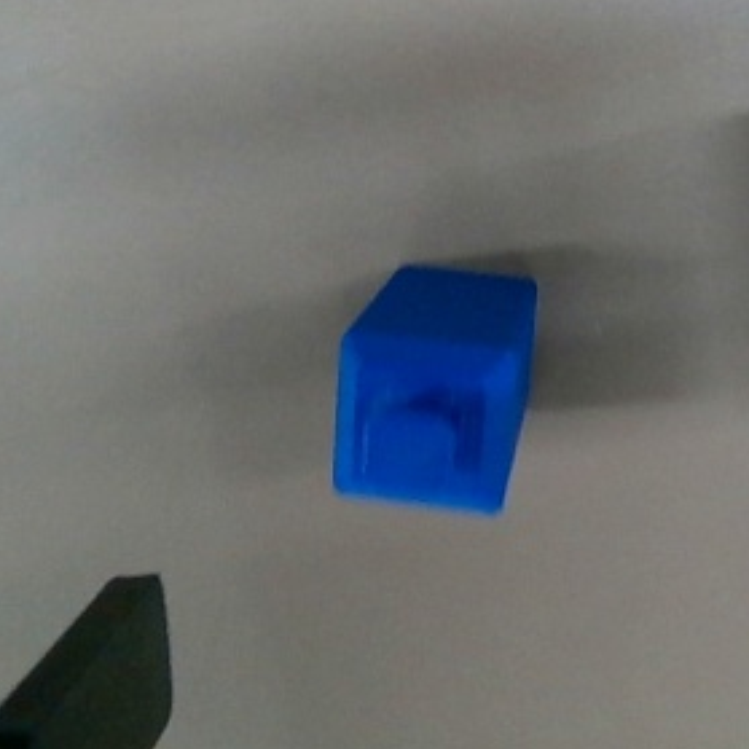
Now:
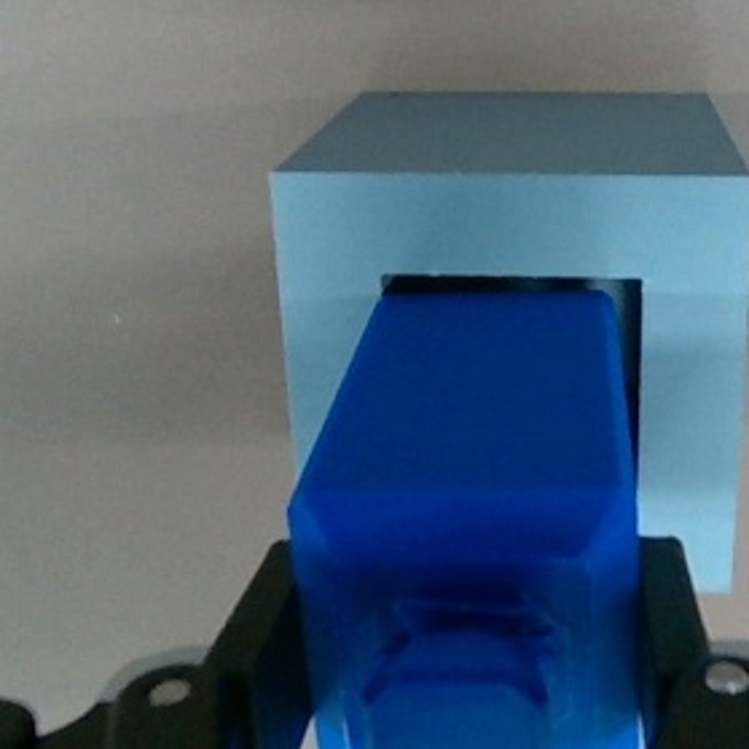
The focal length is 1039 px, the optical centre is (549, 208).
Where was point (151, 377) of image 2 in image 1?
[632, 369]
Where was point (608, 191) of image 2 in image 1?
out of view
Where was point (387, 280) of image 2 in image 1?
out of view
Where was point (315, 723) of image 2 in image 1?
on the gripper
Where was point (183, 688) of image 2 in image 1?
on the gripper
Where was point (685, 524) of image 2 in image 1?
out of view
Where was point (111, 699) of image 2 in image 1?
on the gripper
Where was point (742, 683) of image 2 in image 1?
on the gripper
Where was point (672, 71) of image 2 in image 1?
out of view
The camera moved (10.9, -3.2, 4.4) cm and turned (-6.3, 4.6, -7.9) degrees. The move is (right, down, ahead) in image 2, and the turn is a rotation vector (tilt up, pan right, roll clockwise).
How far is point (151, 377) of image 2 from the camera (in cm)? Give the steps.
Match in image 1: (632, 369)
Lens distortion: small
Without the rotation = (632, 369) rotated by (6.3, -4.6, 7.9) degrees = (533, 258)
Parallax in x = 533 - 151 = 382 px
Pixels from centre = 533 - 549 = -16 px
Depth = (focal length × move right - pixels from centre × move ahead) / parallax = (1039 × 10.9 - (-16) × 4.4) / 382 = (11325.1 - (-70.4)) / 382 = 11395.5 / 382 = 29.8 cm
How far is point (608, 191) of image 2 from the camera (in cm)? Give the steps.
Match in image 1: out of view, so can't triangulate
Depth by eye ≈ 19.1 cm
